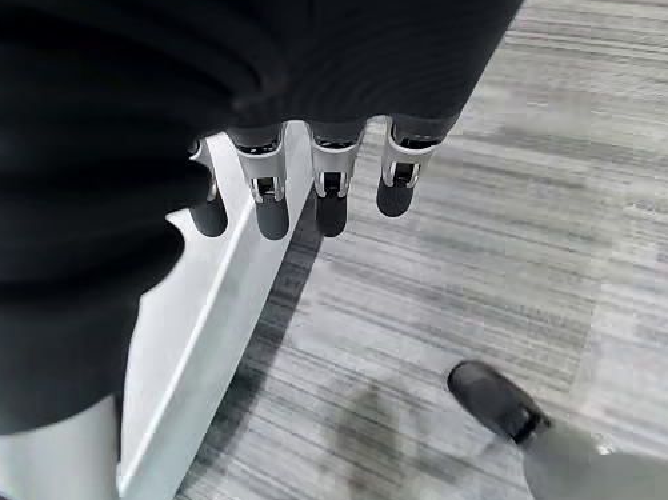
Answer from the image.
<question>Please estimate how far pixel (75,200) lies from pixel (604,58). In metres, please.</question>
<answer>About 0.812 m</answer>
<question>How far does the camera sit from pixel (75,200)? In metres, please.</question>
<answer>About 0.047 m</answer>
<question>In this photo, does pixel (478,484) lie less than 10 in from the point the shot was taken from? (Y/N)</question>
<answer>N</answer>
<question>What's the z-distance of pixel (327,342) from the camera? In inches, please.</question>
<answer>About 26.0 in</answer>
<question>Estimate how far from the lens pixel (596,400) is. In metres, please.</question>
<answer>About 0.565 m</answer>
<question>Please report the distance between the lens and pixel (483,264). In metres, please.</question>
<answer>About 0.633 m</answer>
